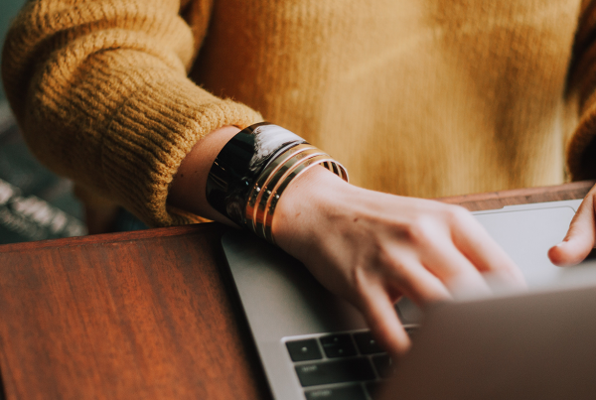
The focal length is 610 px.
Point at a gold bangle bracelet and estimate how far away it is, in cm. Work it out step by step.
Location: (276, 183)
Endpoints: (254, 230), (314, 148)
Apparent span = √((314 - 254)² + (230 - 148)²) = 102 px
Actual span ≈ 5.5 cm
Distance from the camera = focal length × actual span / apparent span = 610 × 5.5 / 102 = 32.9 cm
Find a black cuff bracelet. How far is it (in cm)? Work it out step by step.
Location: (260, 174)
Endpoints: (214, 207), (306, 142)
Apparent span = √((306 - 214)² + (207 - 142)²) = 113 px
Actual span ≈ 6.2 cm
Distance from the camera = focal length × actual span / apparent span = 610 × 6.2 / 113 = 33.5 cm
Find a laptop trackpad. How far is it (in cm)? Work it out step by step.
Location: (521, 244)
Endpoints: (399, 312), (574, 212)
Apparent span = √((574 - 399)² + (312 - 212)²) = 202 px
Actual span ≈ 11.5 cm
Distance from the camera = focal length × actual span / apparent span = 610 × 11.5 / 202 = 34.7 cm
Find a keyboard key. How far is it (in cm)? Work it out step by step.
Location: (335, 371)
Endpoints: (298, 375), (372, 368)
Apparent span = √((372 - 298)² + (375 - 368)²) = 74 px
Actual span ≈ 3.3 cm
Distance from the camera = focal length × actual span / apparent span = 610 × 3.3 / 74 = 27.2 cm
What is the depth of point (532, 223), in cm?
36.0
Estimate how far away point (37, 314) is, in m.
0.286
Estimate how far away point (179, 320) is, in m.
0.291
